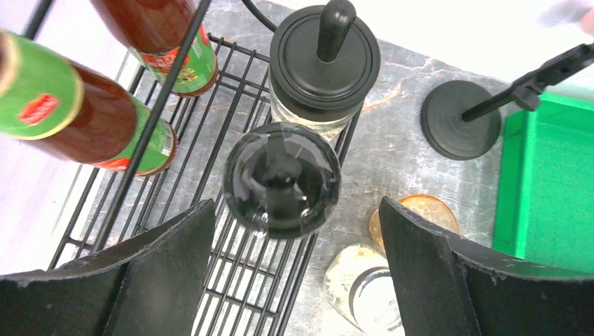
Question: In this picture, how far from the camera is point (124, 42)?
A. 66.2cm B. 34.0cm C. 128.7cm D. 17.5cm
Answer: D

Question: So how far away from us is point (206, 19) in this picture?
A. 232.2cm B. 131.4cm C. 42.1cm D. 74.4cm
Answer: C

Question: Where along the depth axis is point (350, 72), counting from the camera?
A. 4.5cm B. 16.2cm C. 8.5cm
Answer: B

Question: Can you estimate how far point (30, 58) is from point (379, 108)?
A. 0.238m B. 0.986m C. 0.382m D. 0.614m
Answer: C

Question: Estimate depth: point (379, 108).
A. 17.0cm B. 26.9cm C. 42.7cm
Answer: C

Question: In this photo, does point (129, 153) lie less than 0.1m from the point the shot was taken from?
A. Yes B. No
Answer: B

